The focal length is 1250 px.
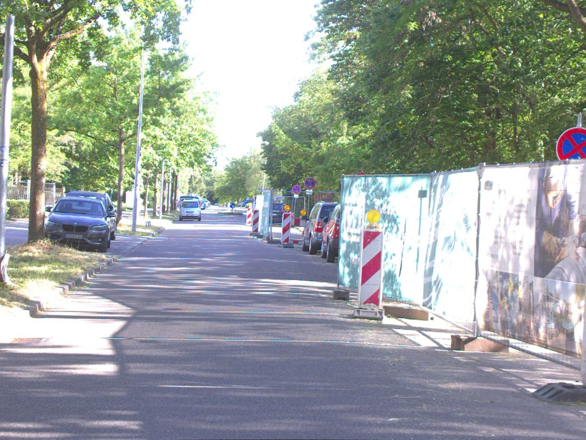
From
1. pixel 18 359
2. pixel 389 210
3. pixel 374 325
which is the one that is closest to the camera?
pixel 18 359

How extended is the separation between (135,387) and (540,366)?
4500mm

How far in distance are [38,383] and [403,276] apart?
8821mm

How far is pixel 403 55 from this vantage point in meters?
32.0

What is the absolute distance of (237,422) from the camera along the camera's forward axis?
8704mm

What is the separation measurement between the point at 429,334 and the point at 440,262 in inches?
42.6

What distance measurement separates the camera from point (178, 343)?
13415mm

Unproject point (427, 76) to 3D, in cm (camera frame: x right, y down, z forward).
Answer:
(361, -381, 3375)

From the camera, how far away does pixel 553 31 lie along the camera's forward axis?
29657 mm

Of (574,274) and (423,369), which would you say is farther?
(423,369)

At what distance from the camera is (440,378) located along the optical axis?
11309 mm

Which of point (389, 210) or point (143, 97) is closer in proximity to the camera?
point (389, 210)

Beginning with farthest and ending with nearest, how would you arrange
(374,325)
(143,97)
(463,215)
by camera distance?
1. (143,97)
2. (374,325)
3. (463,215)

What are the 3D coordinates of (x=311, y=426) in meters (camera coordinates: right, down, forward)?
(0.13, 1.43, 8.77)

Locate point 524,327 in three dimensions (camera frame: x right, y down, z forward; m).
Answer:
(2.29, 1.06, 12.47)

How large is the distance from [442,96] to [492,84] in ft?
4.55

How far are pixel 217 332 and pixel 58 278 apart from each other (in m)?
7.38

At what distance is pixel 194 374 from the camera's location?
11131 mm

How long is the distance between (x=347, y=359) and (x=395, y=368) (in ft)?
2.36

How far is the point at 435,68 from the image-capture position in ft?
110

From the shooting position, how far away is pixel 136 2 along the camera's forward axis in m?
30.9

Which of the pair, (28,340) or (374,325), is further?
(374,325)

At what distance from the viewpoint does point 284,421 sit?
29.2ft
